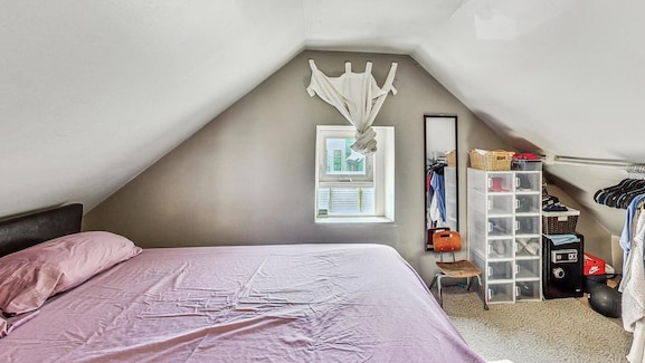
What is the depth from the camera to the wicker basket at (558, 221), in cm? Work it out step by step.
Edge pixels: (541, 221), (578, 219)
Actual span across the view: about 35.6 cm
Span in the image = sqrt((578 - 541)^2 + (221 - 219)^2) = 37 px
Focal length: about 330 px
Depth = focal length * actual span / span in the image = 330 * 35.6 / 37 = 317.5 cm
